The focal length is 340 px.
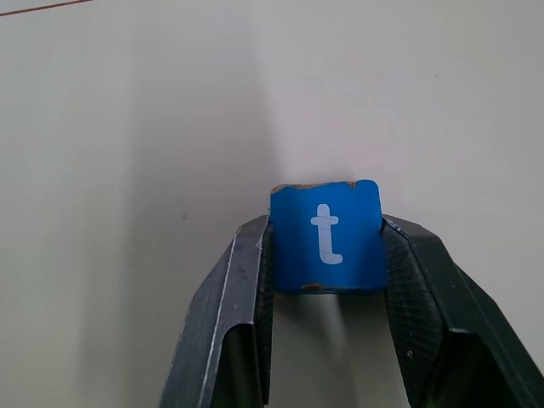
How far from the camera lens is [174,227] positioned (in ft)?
0.365

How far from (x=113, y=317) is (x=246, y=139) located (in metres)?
0.073

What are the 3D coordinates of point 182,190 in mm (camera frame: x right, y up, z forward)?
(-30, 4, 117)

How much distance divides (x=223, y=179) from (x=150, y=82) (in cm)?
5.6

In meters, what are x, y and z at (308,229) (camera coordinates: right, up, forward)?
(0.012, -0.007, 0.095)

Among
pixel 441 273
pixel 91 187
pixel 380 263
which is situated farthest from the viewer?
pixel 91 187

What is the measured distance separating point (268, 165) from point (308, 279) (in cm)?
4.5

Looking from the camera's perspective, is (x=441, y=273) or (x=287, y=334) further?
(x=287, y=334)

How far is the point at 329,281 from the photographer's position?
0.293 feet

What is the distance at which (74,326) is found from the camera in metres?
0.099

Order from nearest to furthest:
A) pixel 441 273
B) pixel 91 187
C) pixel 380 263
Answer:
1. pixel 441 273
2. pixel 380 263
3. pixel 91 187

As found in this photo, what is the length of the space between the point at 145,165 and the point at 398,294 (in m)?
0.093

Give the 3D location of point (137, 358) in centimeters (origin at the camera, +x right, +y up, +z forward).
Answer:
(-3.7, -4.4, 9.4)

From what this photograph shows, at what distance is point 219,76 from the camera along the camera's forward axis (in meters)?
0.136

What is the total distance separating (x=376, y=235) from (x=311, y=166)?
3.5 cm

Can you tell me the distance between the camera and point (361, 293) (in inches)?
3.56

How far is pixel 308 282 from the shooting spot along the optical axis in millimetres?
90

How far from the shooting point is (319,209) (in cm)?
9.7

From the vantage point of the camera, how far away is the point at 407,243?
0.251 ft

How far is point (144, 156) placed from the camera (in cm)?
12.3

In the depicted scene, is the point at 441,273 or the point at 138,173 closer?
the point at 441,273

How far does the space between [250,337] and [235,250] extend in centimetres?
2.2
